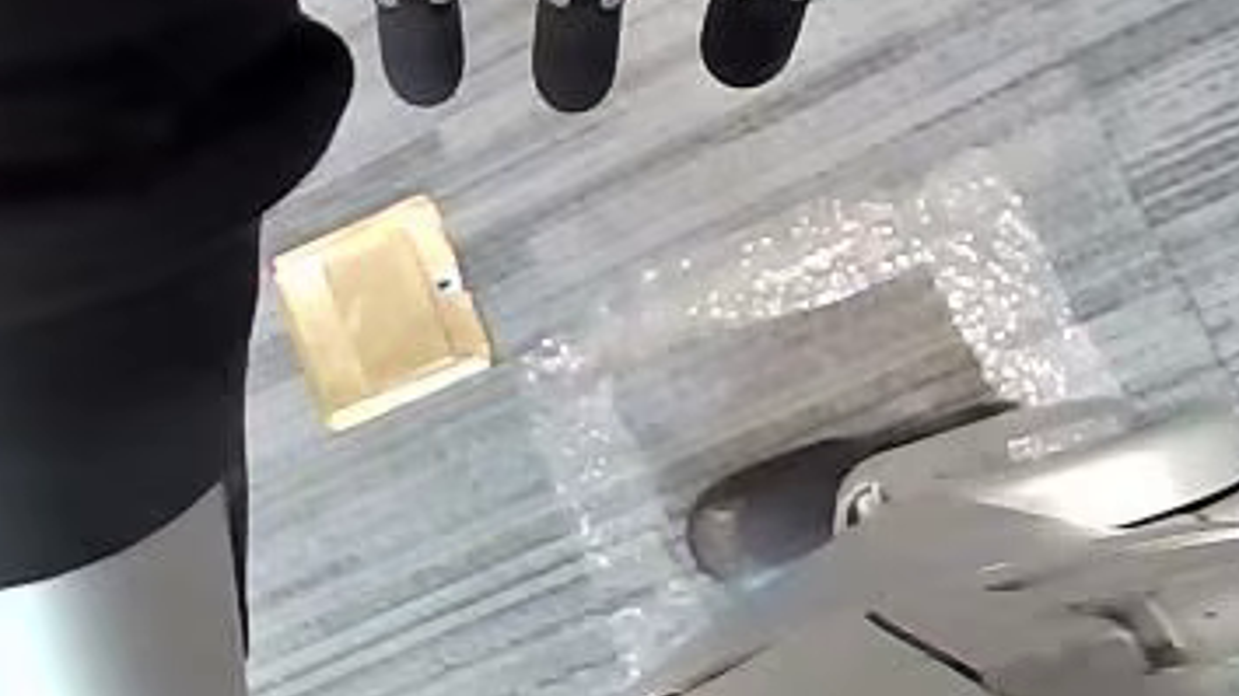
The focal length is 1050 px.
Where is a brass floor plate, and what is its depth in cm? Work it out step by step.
Location: (372, 309)
Edge pixels: (344, 224), (412, 401)
Apparent span = √((412 − 344)² + (401 − 224)²) = 190 px
Real span ≈ 11.6 cm
Distance from the camera = focal length × real span ÷ apparent span = 1050 × 11.6 ÷ 190 = 64.1 cm
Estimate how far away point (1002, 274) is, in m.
0.585
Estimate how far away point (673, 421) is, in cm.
60.8
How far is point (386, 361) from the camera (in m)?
0.635
